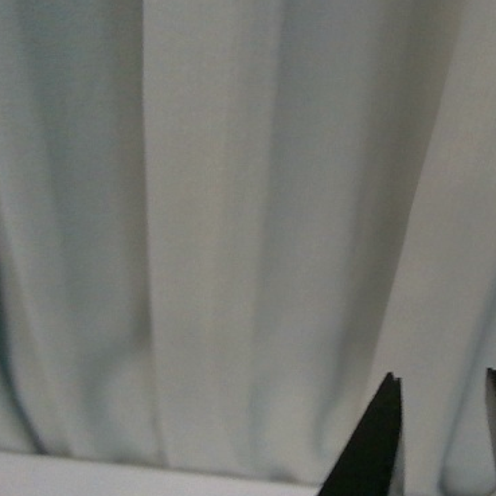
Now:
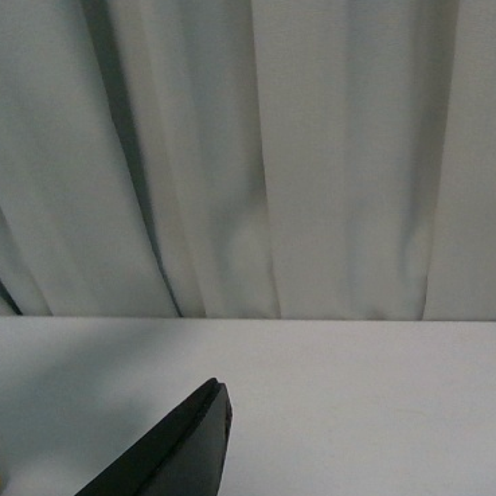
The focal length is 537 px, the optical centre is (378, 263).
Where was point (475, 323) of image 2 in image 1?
hidden
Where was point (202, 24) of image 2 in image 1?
[62, 80]
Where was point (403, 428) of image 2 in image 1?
out of view
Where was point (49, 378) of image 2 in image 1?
out of view
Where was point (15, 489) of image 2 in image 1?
out of view
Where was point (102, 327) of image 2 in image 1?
out of view
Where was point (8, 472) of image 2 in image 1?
out of view
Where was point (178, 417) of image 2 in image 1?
on the gripper
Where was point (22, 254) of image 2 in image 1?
out of view
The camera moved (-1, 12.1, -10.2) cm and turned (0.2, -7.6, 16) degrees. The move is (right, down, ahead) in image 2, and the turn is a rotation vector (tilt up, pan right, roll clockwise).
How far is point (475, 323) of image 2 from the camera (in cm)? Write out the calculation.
In image 1: hidden, so can't triangulate
Estimated depth ≈ 53.5 cm
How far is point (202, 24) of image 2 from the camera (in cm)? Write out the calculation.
In image 1: (62, 80)
Lens distortion: small
Corrected for the turn = (62, 80) rotated by (-0.2, 7.6, -16) degrees = (117, 173)
Disparity in y = 173 - 24 = 149 px
Pixels from centre = 173 - 263 = -90 px
Depth = (focal length · move down - pixels from centre · move ahead) / disparity = (537 · 12.1 - (-90) · (-10.2)) / 149 = (6497.7 - 918) / 149 = 5579.7 / 149 = 37.4 cm
